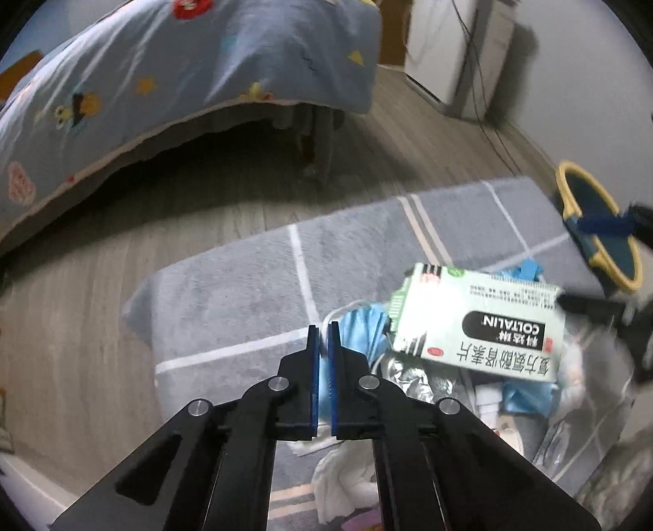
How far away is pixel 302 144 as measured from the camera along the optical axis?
0.58m

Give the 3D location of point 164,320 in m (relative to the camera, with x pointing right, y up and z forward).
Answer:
(-0.140, -0.047, 0.188)

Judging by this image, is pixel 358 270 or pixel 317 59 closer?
pixel 358 270

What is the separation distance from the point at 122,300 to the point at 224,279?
0.43m

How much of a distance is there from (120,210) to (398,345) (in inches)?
30.72

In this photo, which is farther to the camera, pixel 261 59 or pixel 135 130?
pixel 135 130

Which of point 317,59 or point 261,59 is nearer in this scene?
point 261,59

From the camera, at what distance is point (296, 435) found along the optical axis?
6.0 centimetres

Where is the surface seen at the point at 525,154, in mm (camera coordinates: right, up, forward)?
(779, 439, 719)

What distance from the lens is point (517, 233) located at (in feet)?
0.79

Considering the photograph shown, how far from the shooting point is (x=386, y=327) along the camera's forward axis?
179 millimetres

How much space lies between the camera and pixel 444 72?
0.70m

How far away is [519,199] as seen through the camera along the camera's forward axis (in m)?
0.27

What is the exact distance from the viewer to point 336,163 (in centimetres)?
62.5

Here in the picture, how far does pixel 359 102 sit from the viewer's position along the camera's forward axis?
45.6 centimetres

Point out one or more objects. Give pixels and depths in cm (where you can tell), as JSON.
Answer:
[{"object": "white appliance", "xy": [458, 49]}, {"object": "green-white medicine box", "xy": [480, 323], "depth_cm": 15.1}, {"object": "blue face mask", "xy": [360, 327], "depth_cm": 16.3}, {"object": "blue patterned quilt", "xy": [156, 75]}, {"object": "grey rug", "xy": [240, 294], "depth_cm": 20.3}]

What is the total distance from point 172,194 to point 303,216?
1.217ft

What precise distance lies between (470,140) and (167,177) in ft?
3.25
